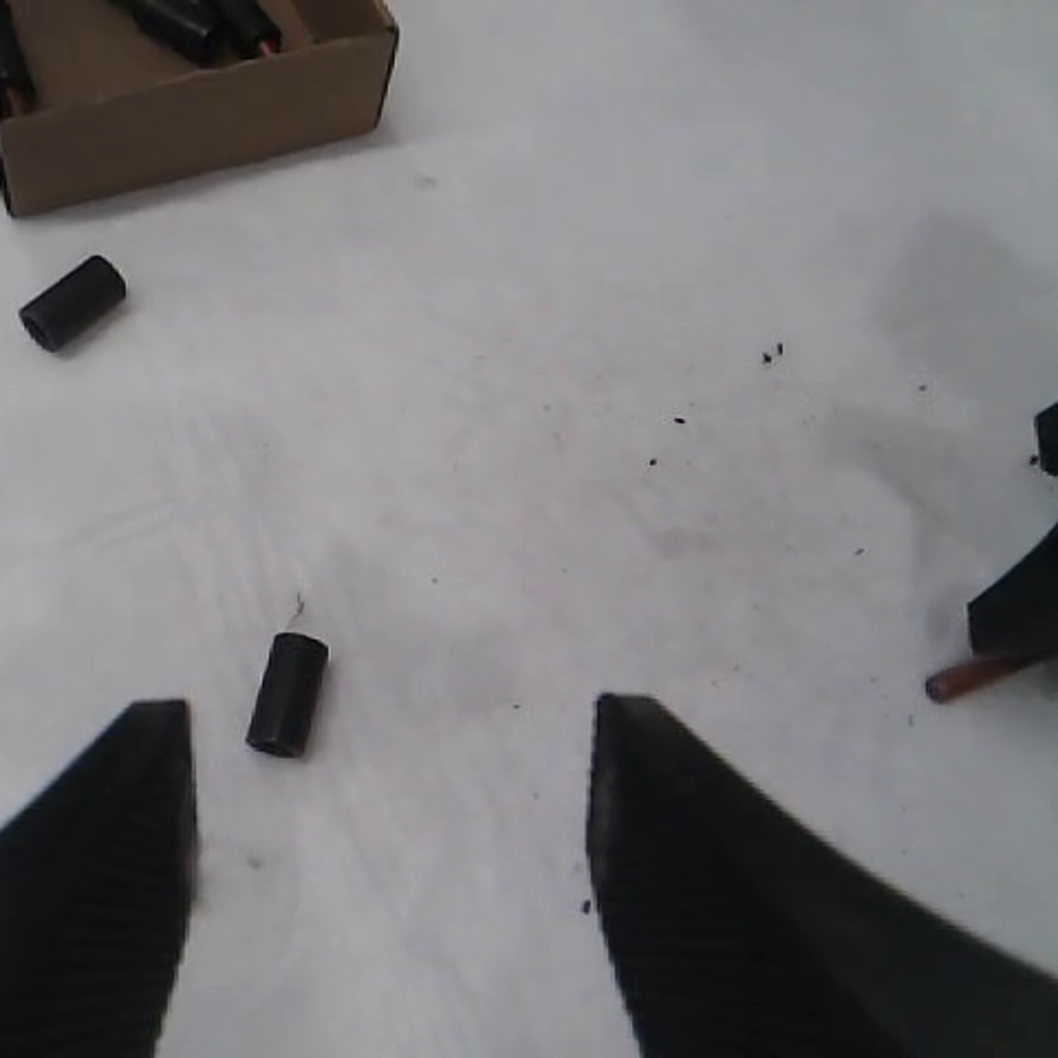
Between the cardboard box at (190, 109) and the black sleeve at (289, 693), the object deeper in the scene is the cardboard box.
Based on the photo, the length of the black sleeve at (289, 693) is estimated at 1.4in.
The black sleeve at (289, 693) is approximately 0.7in in width.
